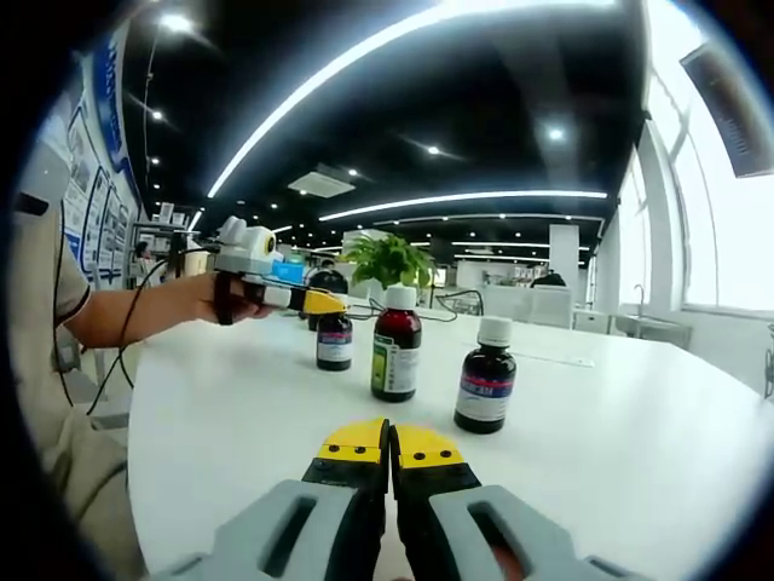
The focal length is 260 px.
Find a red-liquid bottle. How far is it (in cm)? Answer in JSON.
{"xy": [397, 349], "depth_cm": 23.8}
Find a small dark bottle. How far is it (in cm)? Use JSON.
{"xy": [334, 345], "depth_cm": 31.0}
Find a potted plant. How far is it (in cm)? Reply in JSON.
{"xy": [387, 257], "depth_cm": 96.5}
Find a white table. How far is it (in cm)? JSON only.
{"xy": [242, 424], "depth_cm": 16.2}
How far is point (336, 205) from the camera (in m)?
4.956
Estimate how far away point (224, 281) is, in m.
0.273
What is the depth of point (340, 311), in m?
0.320
